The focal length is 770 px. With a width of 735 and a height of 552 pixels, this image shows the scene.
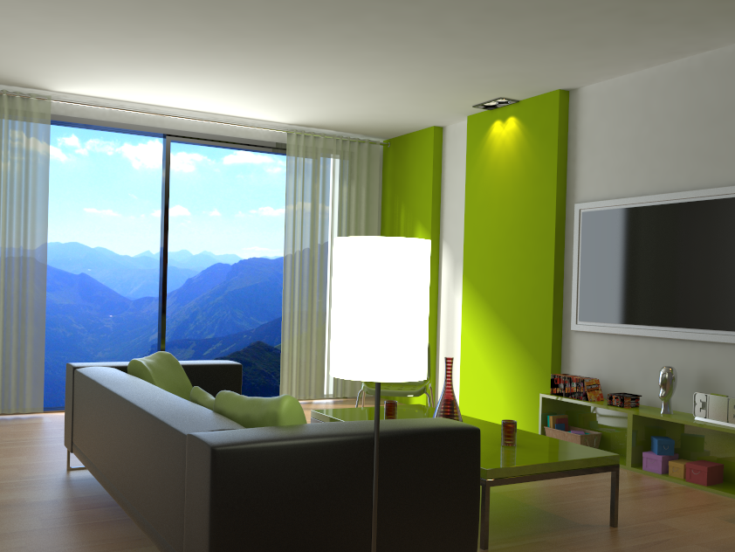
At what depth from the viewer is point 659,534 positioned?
361cm

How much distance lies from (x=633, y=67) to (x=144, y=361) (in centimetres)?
370

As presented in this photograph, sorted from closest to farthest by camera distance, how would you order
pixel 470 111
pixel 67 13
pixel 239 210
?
1. pixel 67 13
2. pixel 470 111
3. pixel 239 210

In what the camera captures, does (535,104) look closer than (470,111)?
Yes

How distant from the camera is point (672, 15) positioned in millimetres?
4304

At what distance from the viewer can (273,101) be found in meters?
6.44

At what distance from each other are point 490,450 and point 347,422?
1253mm

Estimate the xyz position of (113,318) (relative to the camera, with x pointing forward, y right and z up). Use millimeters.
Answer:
(12626, -4186, -699)

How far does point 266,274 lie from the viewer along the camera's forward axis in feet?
43.6

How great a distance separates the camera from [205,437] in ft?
7.77

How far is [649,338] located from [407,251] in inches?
141

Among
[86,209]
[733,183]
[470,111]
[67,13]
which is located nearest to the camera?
[67,13]

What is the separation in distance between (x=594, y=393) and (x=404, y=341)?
3.61 meters

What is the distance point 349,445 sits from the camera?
2.48 meters

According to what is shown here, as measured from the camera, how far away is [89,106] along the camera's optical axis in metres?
6.39

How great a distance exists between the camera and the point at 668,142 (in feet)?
16.9

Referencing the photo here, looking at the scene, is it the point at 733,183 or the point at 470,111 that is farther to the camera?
the point at 470,111

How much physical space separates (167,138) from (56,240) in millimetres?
6197

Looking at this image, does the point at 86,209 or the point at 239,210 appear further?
the point at 239,210

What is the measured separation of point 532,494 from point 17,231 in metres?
4.43

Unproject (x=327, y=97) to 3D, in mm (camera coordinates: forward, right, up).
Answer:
(6256, -321, 1435)

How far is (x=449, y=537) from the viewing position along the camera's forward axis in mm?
2678

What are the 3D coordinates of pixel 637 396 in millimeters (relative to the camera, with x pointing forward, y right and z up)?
(5101, 1762, -785)
